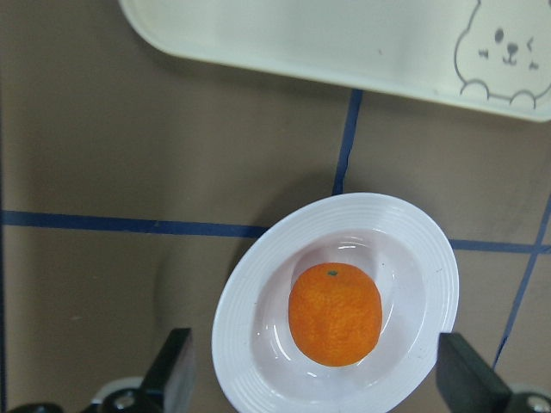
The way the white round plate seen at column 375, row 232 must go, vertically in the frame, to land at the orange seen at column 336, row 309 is down.
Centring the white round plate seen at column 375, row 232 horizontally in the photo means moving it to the left.
